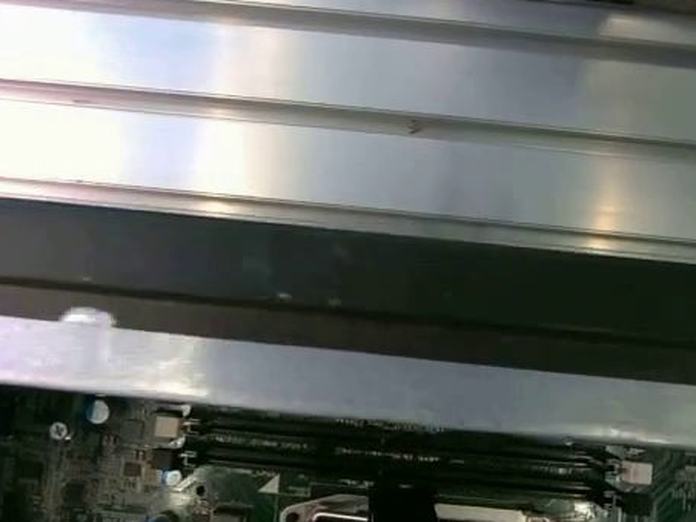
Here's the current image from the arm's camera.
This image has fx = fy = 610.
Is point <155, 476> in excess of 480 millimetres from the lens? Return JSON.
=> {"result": false}
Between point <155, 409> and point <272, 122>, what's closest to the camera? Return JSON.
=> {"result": "point <155, 409>"}
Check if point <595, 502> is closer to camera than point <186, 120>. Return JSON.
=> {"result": true}
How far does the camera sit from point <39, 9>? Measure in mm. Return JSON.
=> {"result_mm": 250}
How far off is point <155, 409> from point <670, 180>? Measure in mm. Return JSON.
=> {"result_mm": 210}
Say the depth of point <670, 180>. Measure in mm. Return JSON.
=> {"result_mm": 236}
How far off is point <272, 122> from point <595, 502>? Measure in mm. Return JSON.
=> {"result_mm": 182}
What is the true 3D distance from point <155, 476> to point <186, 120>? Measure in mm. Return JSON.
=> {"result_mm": 134}
